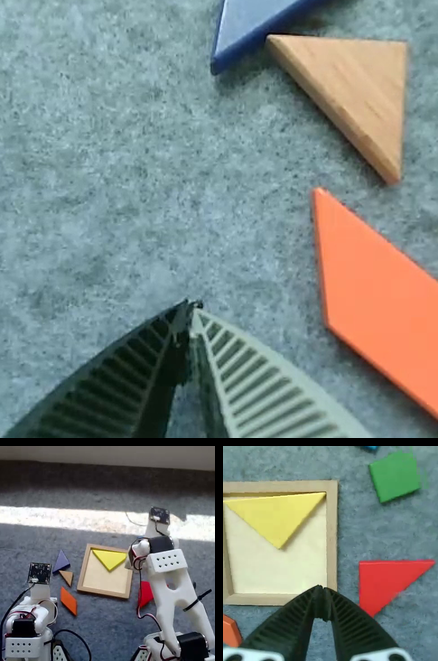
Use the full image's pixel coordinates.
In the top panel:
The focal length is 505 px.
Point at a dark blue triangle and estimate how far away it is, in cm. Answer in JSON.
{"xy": [270, 0], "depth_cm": 12.5}
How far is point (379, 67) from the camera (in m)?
0.124
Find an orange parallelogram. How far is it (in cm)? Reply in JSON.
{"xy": [400, 324], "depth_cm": 12.0}
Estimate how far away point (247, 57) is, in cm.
13.5
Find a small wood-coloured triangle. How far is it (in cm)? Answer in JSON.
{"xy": [353, 85], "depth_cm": 12.4}
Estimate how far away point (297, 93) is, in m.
0.134
